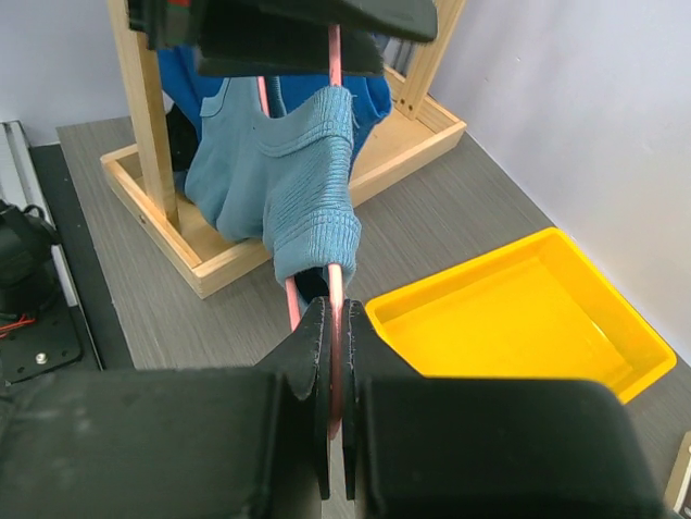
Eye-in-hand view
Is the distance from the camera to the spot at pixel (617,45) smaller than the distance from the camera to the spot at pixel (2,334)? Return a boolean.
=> False
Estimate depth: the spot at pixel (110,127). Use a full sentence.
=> The spot at pixel (110,127) lies at roughly 672 millimeters from the camera.
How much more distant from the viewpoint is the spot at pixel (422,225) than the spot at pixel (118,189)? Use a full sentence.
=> The depth of the spot at pixel (422,225) exceeds that of the spot at pixel (118,189) by 119 millimeters.
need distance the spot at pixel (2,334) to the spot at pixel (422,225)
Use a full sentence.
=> The real-world distance between the spot at pixel (2,334) and the spot at pixel (422,225) is approximately 562 millimeters.
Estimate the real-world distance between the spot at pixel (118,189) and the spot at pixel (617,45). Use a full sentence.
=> The distance separating the spot at pixel (118,189) and the spot at pixel (617,45) is roughly 726 millimeters.
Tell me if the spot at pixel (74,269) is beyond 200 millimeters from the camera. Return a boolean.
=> True
